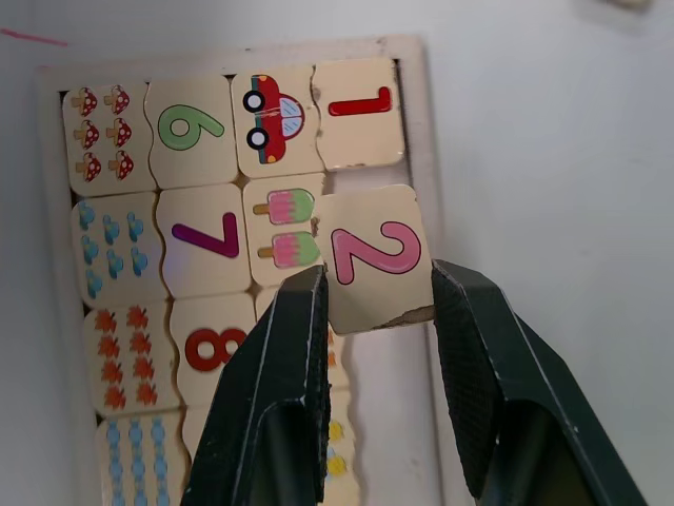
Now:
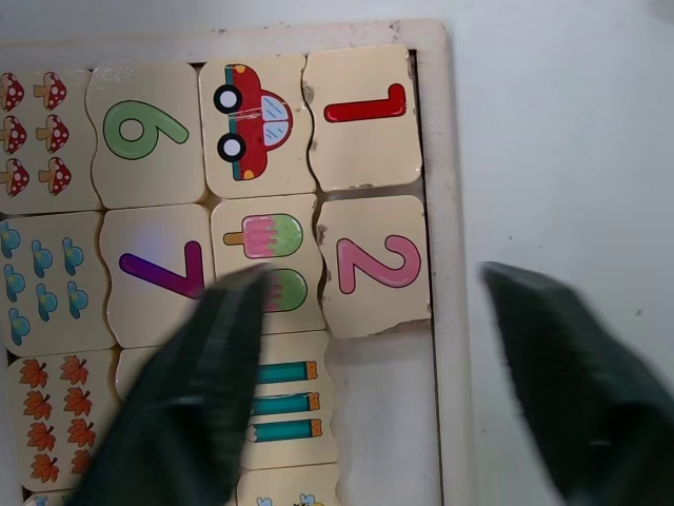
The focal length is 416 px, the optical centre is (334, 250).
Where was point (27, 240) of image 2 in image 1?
[100, 216]
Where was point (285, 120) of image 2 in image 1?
[299, 116]
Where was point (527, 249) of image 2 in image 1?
[493, 213]
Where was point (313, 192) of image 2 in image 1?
[321, 171]
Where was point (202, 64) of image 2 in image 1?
[233, 76]
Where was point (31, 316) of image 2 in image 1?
[103, 275]
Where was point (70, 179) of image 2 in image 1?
[132, 167]
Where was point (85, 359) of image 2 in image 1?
[146, 309]
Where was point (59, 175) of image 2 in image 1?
[124, 164]
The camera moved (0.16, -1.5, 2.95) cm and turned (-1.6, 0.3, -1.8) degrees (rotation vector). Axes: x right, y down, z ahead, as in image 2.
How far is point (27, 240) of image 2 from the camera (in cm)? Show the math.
In image 1: (100, 216)
Lens distortion: small
With the camera's turn undone = (100, 216) rotated by (1.6, -0.3, 1.8) degrees = (98, 197)
Shift in x = 98 - 27 = 71 px
Pixels from centre = 98 - 334 = -236 px
Depth = (focal length × move right - pixels from centre × move ahead) / shift = (416 × 0.16 - (-236) × 2.95) / 71 = (66.56 - (-696.2)) / 71 = 762.76 / 71 = 10.7 cm
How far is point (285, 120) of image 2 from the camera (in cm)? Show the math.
In image 1: (299, 116)
Lens distortion: small
With the camera's turn undone = (299, 116) rotated by (1.6, -0.3, 1.8) degrees = (301, 102)
Shift in y = 102 - 120 = -18 px
Pixels from centre = 102 - 250 = -148 px
Depth = (focal length × move down - pixels from centre × move ahead) / shift = (416 × (-1.5) - (-148) × 2.95) / (-18) = (-624 - (-436.6)) / (-18) = -187.4 / (-18) = 10.4 cm
